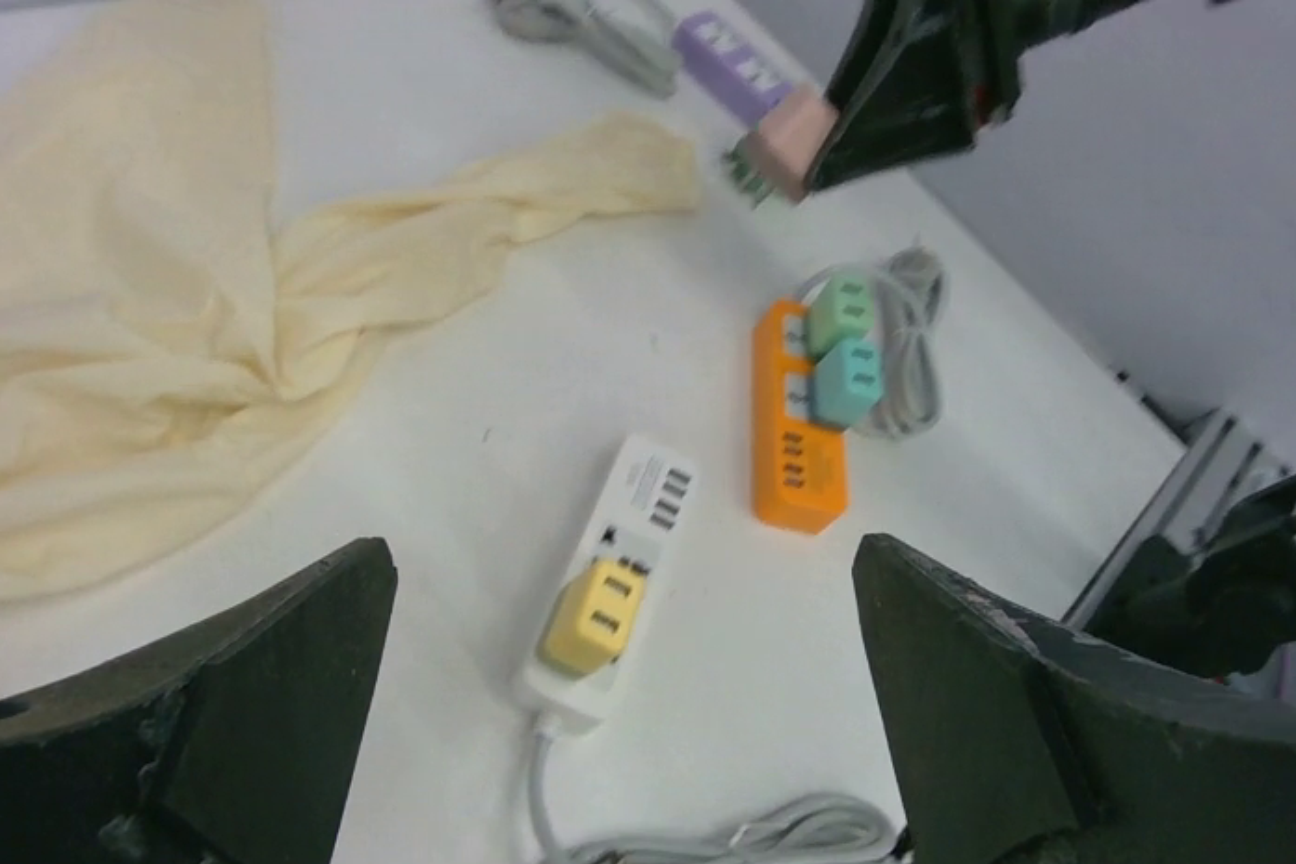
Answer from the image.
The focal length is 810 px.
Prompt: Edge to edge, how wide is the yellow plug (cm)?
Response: To fit around the yellow plug, the fingers should spread 3.3 cm.

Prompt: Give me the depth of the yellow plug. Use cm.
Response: The distance from the camera to the yellow plug comes out to 33.6 cm.

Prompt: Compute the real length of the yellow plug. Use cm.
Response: The longest visible dimension of the yellow plug is 5.3 cm.

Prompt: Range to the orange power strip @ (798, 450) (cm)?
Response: The picture puts the orange power strip @ (798, 450) at a depth of 48.6 cm.

